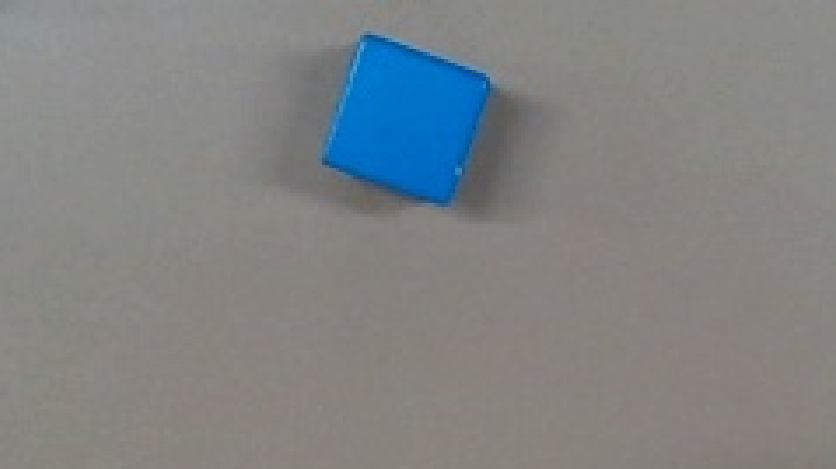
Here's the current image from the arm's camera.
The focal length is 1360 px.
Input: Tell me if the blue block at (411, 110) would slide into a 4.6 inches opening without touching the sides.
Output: Yes.
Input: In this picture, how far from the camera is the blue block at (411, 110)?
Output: That's 19.4 inches.
